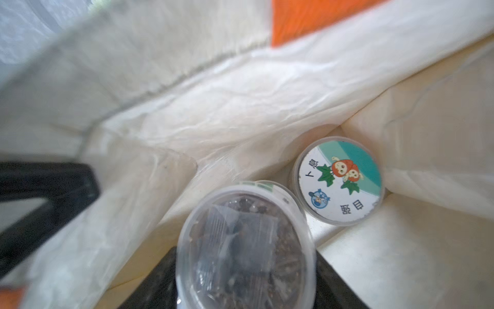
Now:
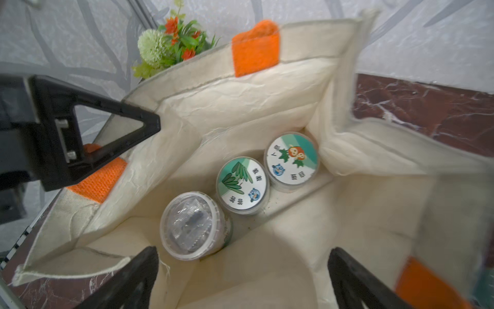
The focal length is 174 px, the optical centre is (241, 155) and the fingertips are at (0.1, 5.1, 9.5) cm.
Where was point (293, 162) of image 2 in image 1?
[342, 186]
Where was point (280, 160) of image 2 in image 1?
[320, 183]
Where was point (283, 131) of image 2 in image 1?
[319, 134]
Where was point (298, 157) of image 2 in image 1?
[348, 176]
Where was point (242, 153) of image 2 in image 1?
[258, 171]
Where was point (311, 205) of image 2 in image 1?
[364, 238]
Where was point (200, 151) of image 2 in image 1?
[197, 181]
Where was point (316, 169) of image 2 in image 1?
[381, 195]
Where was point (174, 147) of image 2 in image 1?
[147, 202]
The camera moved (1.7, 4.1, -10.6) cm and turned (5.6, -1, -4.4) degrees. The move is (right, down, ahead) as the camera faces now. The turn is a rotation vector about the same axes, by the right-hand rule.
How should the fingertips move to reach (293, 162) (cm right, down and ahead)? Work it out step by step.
Same point in image 1: (342, 186)
Lens distortion: small
With the camera's turn undone = (342, 186) rotated by (-5.6, 1, 4.4) degrees = (345, 212)
Disparity in x = 345 − 293 = 52 px
Pixels from centre = 345 − 241 = 104 px
Depth = (focal length × move right − pixels from centre × move ahead) ÷ disparity = (174 × 1.7 − 104 × (-10.6)) ÷ 52 = (295.8 − (-1102.4)) ÷ 52 = 1398.2 ÷ 52 = 26.9 cm
Right of the camera = (x − centre x) × depth ÷ focal length = (293 − 241) × 26.9 ÷ 174 = 8.0 cm
Down from the camera = (y − centre y) × depth ÷ focal length = (162 − 155) × 26.9 ÷ 174 = 1.1 cm
From the fingertips = (right, down, depth) − fingertips = (8.0, 1.1, 26.9) − (0.1, 5.1, 9.5) = (7.9, -4.0, 17.4) cm
Would the fingertips close on that exact spot? no
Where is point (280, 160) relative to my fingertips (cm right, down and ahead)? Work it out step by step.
Same point in image 1: (320, 183)
Lens distortion: small
With the camera's turn undone = (320, 183) rotated by (-5.6, 1, 4.4) degrees = (322, 207)
Disparity in y = 207 − 160 = 47 px
Pixels from centre = 207 − 155 = 52 px
Depth = (focal length × move down − pixels from centre × move ahead) ÷ disparity = (174 × 4.1 − 52 × (-10.6)) ÷ 47 = (713.4 − (-551.2)) ÷ 47 = 1264.6 ÷ 47 = 26.9 cm
Right of the camera = (x − centre x) × depth ÷ focal length = (280 − 241) × 26.9 ÷ 174 = 6.0 cm
Down from the camera = (y − centre y) × depth ÷ focal length = (160 − 155) × 26.9 ÷ 174 = 0.8 cm
From the fingertips = (right, down, depth) − fingertips = (6.0, 0.8, 26.9) − (0.1, 5.1, 9.5) = (5.9, -4.3, 17.4) cm
Would the fingertips close on that exact spot? no
